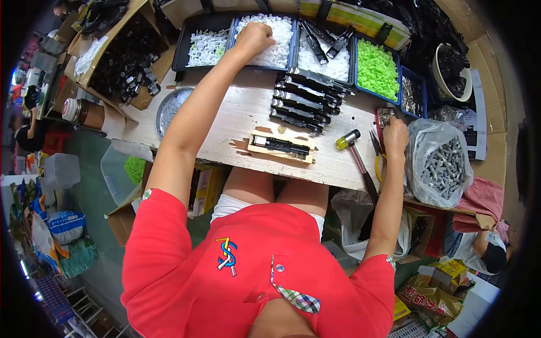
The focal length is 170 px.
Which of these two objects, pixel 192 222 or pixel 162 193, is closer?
pixel 162 193

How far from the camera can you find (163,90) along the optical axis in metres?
0.386

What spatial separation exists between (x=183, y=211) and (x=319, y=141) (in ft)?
1.028

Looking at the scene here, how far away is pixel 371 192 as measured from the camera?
0.366 metres

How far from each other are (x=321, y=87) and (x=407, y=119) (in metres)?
0.321

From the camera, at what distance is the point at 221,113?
0.389 meters

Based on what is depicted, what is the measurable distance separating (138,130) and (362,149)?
595 mm

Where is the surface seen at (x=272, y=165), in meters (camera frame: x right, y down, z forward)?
(0.016, 0.005, 0.381)

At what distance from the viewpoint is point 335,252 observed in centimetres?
96.6

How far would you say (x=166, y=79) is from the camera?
38.8cm

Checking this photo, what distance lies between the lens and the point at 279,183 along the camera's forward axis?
595mm

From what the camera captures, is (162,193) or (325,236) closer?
(162,193)

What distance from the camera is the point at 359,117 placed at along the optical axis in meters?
0.378

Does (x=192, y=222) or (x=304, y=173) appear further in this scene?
(x=192, y=222)

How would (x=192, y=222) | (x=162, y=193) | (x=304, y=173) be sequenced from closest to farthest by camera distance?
(x=162, y=193)
(x=304, y=173)
(x=192, y=222)

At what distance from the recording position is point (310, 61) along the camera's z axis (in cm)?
34.0

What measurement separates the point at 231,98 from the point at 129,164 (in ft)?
3.573

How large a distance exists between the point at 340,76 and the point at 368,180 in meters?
0.253

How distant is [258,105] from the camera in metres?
0.383

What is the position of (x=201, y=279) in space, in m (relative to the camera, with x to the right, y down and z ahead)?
(-0.067, 0.123, 0.144)

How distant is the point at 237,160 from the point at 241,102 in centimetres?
13.5

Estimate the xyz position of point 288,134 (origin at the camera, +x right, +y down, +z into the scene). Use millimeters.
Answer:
(53, -64, 380)

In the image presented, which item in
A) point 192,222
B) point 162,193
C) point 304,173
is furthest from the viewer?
point 192,222
